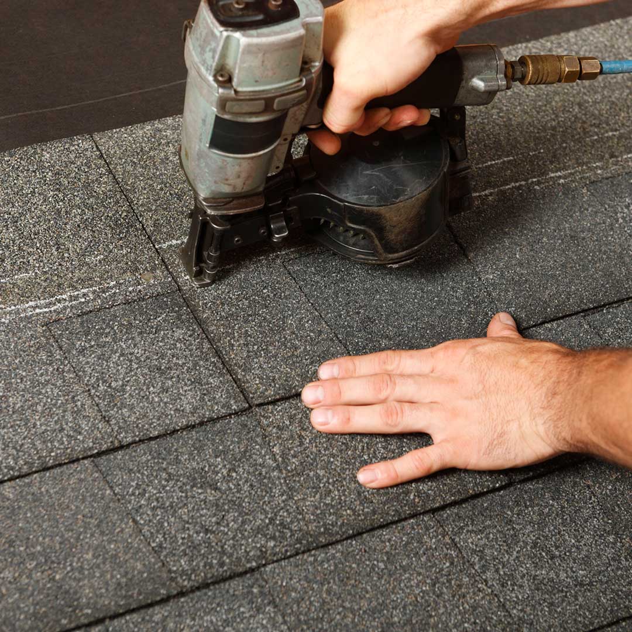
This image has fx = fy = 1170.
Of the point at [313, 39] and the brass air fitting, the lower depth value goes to the point at [313, 39].
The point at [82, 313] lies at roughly 33 inches from the camera.
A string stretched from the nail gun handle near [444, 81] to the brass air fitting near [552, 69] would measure 4 inches.
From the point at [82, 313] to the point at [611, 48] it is 23 inches.
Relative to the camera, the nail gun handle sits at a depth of 33 inches.
